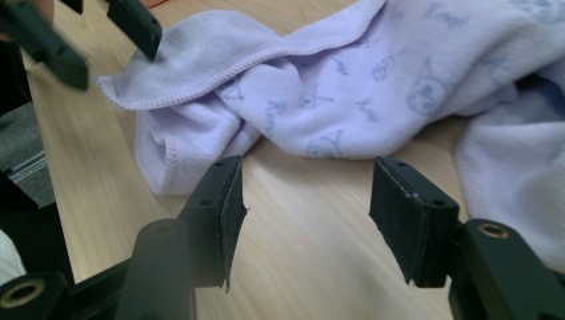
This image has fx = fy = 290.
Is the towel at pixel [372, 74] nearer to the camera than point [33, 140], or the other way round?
the towel at pixel [372, 74]

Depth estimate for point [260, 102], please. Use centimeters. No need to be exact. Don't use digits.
seventeen centimetres

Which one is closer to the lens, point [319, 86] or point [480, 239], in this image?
point [480, 239]

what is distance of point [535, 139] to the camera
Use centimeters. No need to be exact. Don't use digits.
sixteen centimetres

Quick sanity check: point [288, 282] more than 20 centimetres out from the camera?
no

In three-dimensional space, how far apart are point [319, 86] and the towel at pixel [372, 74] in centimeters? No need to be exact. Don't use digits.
three centimetres

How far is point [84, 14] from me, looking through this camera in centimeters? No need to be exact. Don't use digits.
thirty-six centimetres

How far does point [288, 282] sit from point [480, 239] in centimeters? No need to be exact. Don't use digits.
nine centimetres

